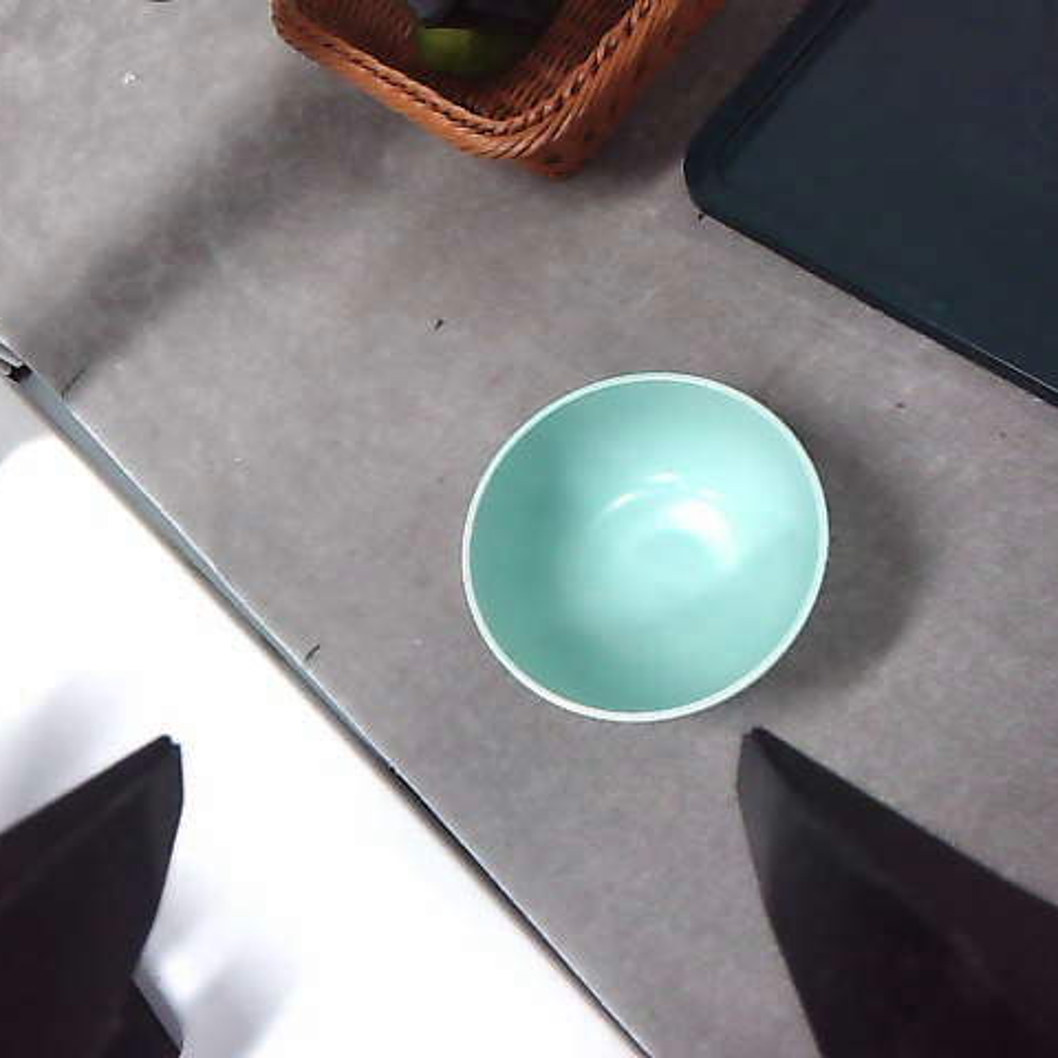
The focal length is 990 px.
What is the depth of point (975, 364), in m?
0.356
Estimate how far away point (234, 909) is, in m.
0.397
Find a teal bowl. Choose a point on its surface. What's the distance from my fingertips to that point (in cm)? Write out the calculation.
Where the fingertips would meet: pixel (468, 764), depth ~ 12.3 cm
Teal bowl: pixel (646, 547), depth ~ 37.4 cm
Ahead = object depth - fingertip depth = 37.4 - 12.3 = 25.1 cm
Right of the fingertips ~ 6.9 cm
Down from the fingertips ~ -2.2 cm
Straight-line distance = sqrt(ahead**2 + right**2 + down**2) = sqrt(25.1**2 + 6.9**2 + (-2.2)**2) = 26.1 cm
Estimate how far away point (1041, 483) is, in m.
0.335
